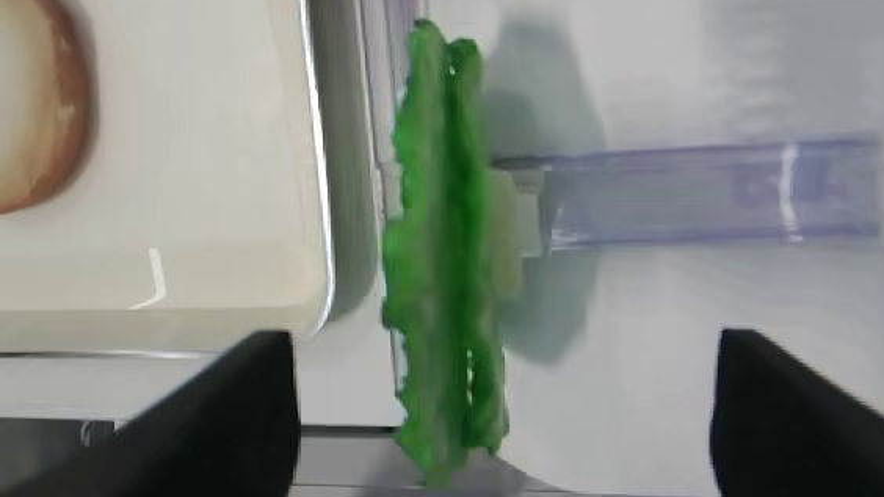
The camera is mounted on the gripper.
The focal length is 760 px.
(1) Relative to the gripper, how far over to the left or right is the lettuce? Roughly is fine.
Solution: 13 millimetres to the left, roughly.
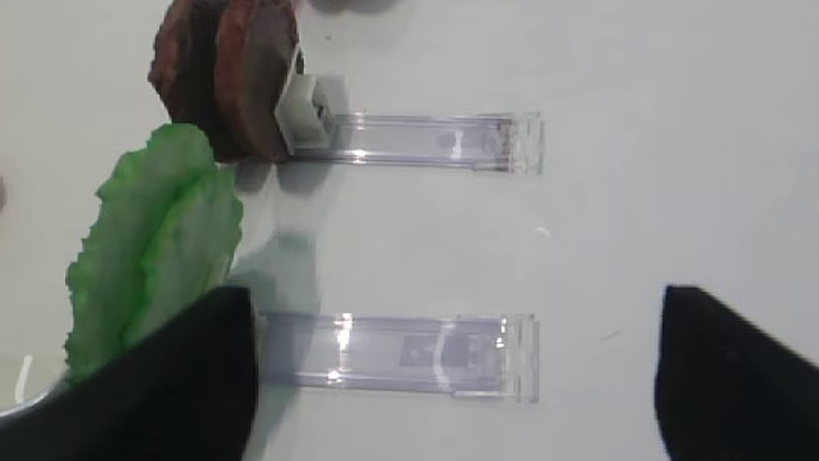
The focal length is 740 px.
(2) Relative to the gripper, how far over to the left or right is the lettuce holder at [398, 352]? Roughly is fine.
Solution: 25 millimetres to the left, roughly.
